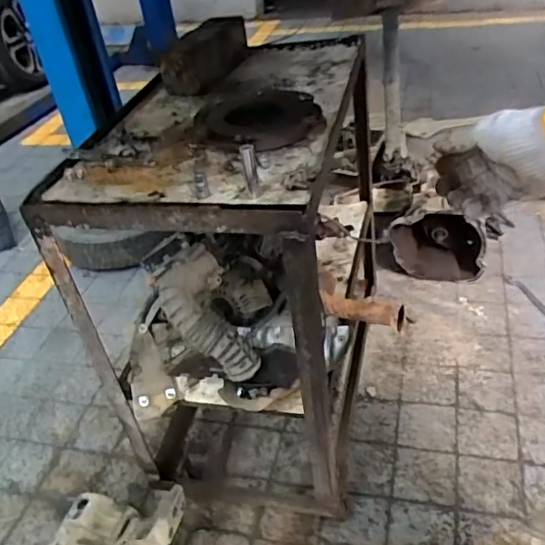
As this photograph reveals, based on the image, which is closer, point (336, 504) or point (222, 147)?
point (222, 147)

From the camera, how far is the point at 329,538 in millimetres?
1304

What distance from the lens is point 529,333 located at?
5.664 ft

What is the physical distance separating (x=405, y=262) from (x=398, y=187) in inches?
24.06

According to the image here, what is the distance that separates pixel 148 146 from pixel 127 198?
20.1cm

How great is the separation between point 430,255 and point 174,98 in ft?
3.61

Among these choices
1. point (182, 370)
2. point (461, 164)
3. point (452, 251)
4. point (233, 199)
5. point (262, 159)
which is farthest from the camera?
point (452, 251)

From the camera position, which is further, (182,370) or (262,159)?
(182,370)

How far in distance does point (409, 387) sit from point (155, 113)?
1023 mm

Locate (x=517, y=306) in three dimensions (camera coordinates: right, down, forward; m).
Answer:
(0.802, 0.111, 1.820)

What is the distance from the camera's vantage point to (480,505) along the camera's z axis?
4.318ft

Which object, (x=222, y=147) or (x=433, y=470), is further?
(x=433, y=470)

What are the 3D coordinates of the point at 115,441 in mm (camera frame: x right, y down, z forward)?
(-453, 486, 1589)

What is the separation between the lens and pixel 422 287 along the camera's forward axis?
77.49 inches

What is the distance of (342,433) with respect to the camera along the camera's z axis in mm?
1510

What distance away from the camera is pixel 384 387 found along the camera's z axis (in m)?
1.63

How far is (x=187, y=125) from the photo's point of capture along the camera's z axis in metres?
1.14

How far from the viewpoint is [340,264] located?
1.44 metres

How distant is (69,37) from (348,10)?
124.3cm

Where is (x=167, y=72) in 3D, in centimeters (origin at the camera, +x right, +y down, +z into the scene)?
(-23.3, -44.3, 126.7)

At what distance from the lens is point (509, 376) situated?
1.61 meters

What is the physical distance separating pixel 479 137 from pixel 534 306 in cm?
138.7

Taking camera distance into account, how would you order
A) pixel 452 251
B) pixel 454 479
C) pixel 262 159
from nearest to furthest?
pixel 262 159 → pixel 454 479 → pixel 452 251
